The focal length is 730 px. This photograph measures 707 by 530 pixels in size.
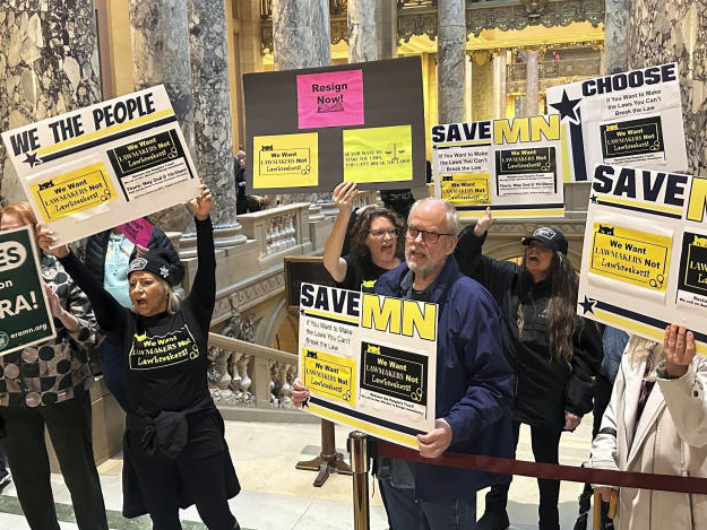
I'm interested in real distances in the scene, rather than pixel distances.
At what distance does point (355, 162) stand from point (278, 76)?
2.31 ft

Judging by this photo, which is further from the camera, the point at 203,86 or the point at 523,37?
the point at 523,37

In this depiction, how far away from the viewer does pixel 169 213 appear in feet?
29.9

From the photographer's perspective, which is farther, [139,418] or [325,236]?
[325,236]

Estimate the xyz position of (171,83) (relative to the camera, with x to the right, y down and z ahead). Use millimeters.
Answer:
(-2353, -2354, 9268)

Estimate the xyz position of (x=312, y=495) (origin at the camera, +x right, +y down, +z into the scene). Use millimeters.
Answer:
(-280, 1580, 5043)

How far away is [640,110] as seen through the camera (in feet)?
12.3

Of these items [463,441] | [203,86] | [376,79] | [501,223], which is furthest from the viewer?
[501,223]

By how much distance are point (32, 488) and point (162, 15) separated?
22.4 feet

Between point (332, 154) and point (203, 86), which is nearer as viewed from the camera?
point (332, 154)

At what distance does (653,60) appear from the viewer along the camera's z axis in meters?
3.73

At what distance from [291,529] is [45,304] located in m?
2.09

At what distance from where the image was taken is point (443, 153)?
473cm

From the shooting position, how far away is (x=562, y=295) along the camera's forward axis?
12.7ft

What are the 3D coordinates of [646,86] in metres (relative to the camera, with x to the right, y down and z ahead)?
(1.50, -0.92, 3.70)

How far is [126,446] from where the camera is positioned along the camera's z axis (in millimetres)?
3637

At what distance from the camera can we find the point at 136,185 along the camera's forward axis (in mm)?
3481

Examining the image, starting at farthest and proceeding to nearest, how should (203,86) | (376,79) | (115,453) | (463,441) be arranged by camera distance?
(203,86) > (115,453) > (376,79) > (463,441)

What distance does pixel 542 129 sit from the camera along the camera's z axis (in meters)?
4.47

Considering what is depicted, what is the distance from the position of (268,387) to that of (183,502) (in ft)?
14.6

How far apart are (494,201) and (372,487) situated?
2276 millimetres

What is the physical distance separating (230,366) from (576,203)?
1184cm

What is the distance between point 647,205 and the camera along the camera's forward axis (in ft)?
8.10
